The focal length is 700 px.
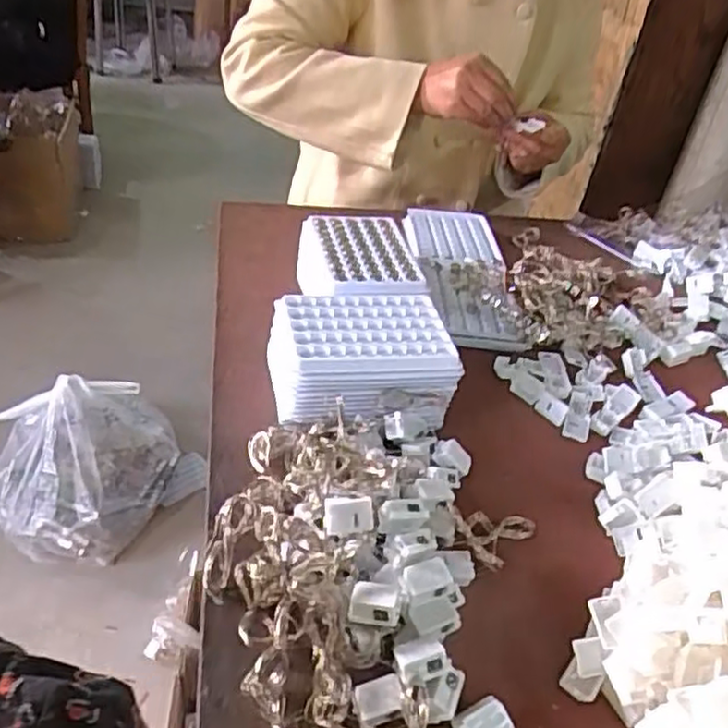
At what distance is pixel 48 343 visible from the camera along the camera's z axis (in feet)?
5.53

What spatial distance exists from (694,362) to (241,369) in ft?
1.41

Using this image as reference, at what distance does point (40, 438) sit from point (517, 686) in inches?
42.81

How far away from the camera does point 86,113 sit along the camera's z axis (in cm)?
246.6

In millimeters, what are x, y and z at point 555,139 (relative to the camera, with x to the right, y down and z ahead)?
(242, -282, 876)

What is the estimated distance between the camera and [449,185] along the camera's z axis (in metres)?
1.05

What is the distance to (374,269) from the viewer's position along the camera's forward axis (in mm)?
613

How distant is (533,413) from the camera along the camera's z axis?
57.8 centimetres

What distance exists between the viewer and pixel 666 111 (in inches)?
53.24

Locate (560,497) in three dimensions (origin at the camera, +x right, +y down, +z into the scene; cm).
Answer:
(14.5, 9.8, 51.3)

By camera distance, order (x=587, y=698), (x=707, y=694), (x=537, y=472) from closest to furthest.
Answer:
(x=707, y=694)
(x=587, y=698)
(x=537, y=472)

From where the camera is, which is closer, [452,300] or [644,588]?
[644,588]

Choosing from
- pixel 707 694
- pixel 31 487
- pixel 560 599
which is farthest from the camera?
pixel 31 487

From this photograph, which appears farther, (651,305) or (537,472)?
(651,305)

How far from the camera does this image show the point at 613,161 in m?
1.42

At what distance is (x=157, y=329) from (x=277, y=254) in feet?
3.66

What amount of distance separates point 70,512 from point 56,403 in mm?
193

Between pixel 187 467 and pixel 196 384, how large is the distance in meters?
0.26

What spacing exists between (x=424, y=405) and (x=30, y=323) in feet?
4.99

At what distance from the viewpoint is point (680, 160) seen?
55.19 inches

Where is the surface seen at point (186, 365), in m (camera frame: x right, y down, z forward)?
(-0.418, 0.003, 1.636)

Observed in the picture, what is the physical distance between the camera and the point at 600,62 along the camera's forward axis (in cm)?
132.3

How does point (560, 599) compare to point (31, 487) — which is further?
point (31, 487)
